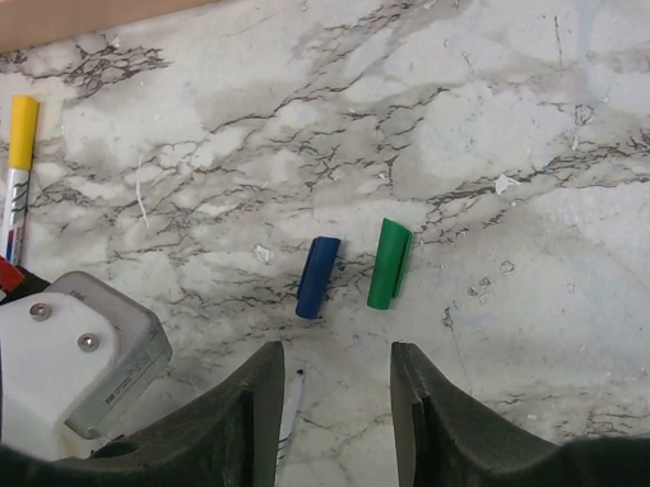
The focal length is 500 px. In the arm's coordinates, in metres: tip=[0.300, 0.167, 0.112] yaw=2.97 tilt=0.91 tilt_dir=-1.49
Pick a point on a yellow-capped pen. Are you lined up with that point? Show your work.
Yellow-capped pen: at (24, 106)
Where the gripper would land if lowered vertically: (404, 326)
Gap right in the image ≈ -0.216 m
Gap up in the image ≈ 0.124 m
Image right, in the arm's axes = (cos(yaw), sin(yaw)) = (cos(2.97), sin(2.97)) = (-0.985, 0.171)
Image up, in the arm's axes = (-sin(yaw), cos(yaw)) = (-0.171, -0.985)
Move = gap right × image right + gap up × image up = -0.216 × (-0.985, 0.171) + 0.124 × (-0.171, -0.985) = (0.192, -0.159) m
New position = tip + move = (0.300, 0.167) + (0.192, -0.159) = (0.492, 0.008) m
Length of the move = √(0.192² + (-0.159)²) = 0.249 m
Lined up (within 0.02 m)? 0.249 ≥ 0.02, so no
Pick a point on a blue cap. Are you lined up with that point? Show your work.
Blue cap: at (323, 255)
Where the gripper would land if lowered vertically: (404, 326)
Gap right in the image ≈ -0.036 m
Gap up in the image ≈ 0.034 m
Image right, in the arm's axes = (cos(yaw), sin(yaw)) = (cos(2.97), sin(2.97)) = (-0.985, 0.171)
Image up, in the arm's axes = (-sin(yaw), cos(yaw)) = (-0.171, -0.985)
Move = gap right × image right + gap up × image up = -0.036 × (-0.985, 0.171) + 0.034 × (-0.171, -0.985) = (0.030, -0.040) m
New position = tip + move = (0.300, 0.167) + (0.030, -0.040) = (0.330, 0.127) m
Length of the move = √(0.030² + (-0.040)²) = 0.050 m
Lined up (within 0.02 m)? 0.050 ≥ 0.02, so no
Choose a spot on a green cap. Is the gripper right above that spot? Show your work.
Green cap: at (397, 237)
Where the gripper would land if lowered vertically: (404, 326)
Gap right in the image ≈ -0.001 m
Gap up in the image ≈ 0.041 m
Image right, in the arm's axes = (cos(yaw), sin(yaw)) = (cos(2.97), sin(2.97)) = (-0.985, 0.171)
Image up, in the arm's axes = (-sin(yaw), cos(yaw)) = (-0.171, -0.985)
Move = gap right × image right + gap up × image up = -0.001 × (-0.985, 0.171) + 0.041 × (-0.171, -0.985) = (-0.006, -0.041) m
New position = tip + move = (0.300, 0.167) + (-0.006, -0.041) = (0.294, 0.126) m
Length of the move = √((-0.006)² + (-0.041)²) = 0.041 m
Lined up (within 0.02 m)? 0.041 ≥ 0.02, so no
